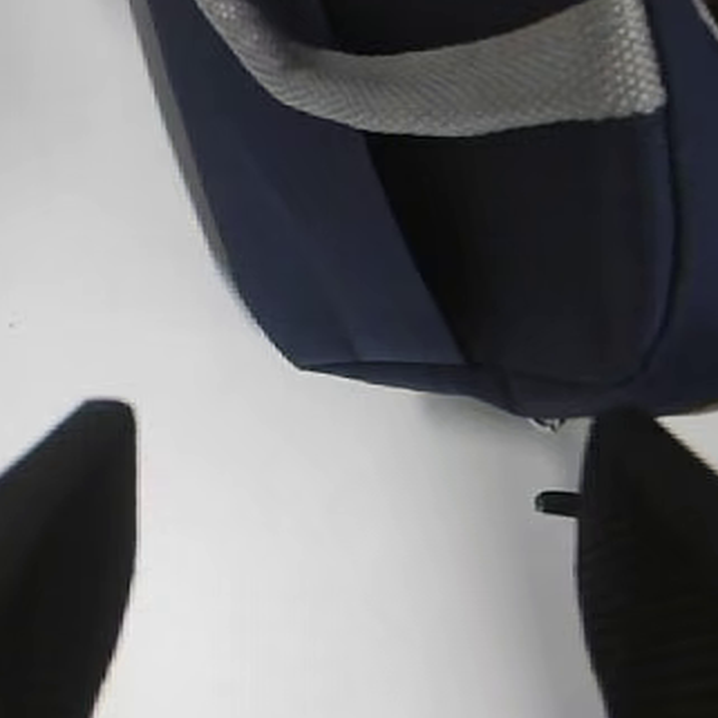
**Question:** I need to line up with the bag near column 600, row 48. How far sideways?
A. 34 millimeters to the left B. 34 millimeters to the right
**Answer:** B. 34 millimeters to the right

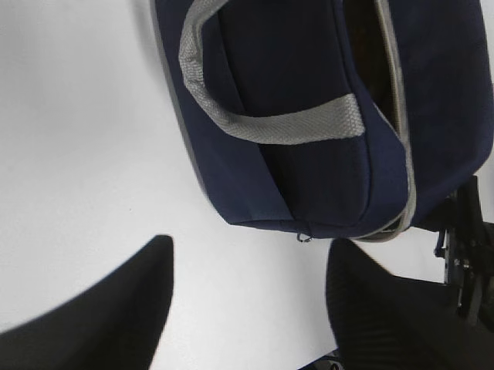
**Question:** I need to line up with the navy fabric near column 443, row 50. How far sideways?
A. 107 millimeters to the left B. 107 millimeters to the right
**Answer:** B. 107 millimeters to the right

